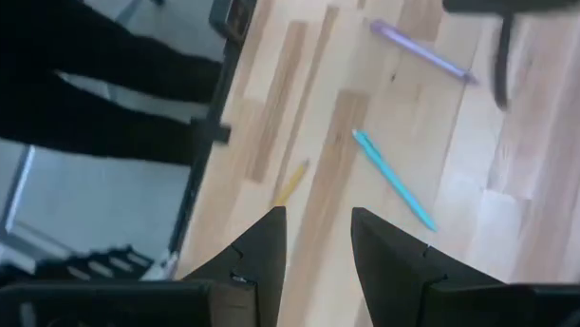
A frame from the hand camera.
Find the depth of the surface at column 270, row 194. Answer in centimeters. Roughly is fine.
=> It's about 38 cm away.
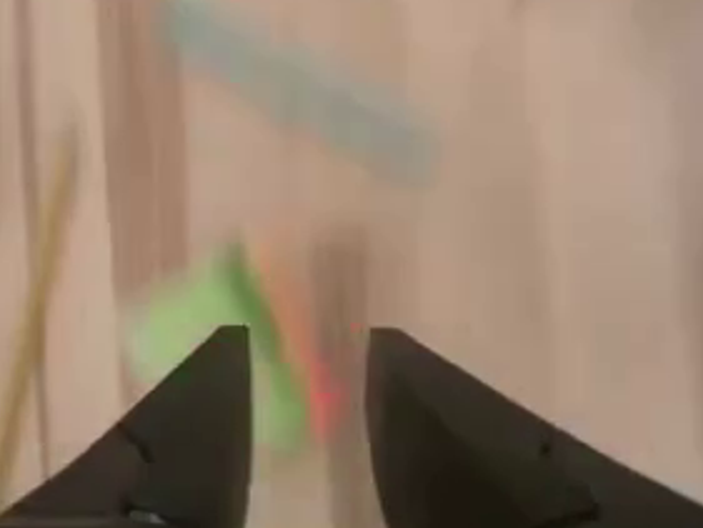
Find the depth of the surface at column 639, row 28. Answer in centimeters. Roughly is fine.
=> It's about 29 cm away.
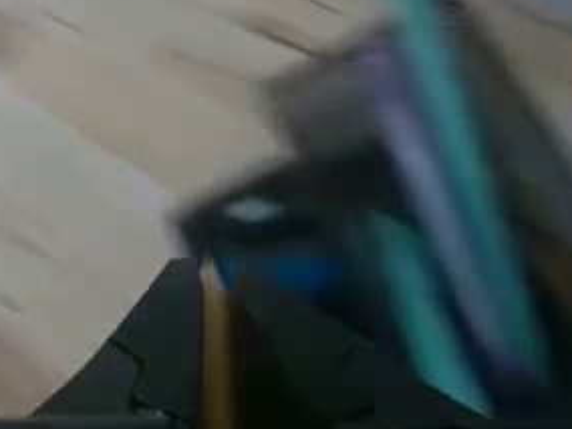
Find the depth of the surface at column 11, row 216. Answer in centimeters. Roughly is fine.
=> It's about 28 cm away.
